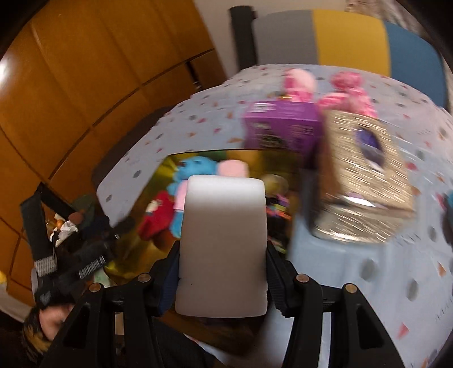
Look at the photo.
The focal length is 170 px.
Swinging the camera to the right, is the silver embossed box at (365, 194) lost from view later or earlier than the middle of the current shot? later
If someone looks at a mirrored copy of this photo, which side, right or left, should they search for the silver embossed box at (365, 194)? left
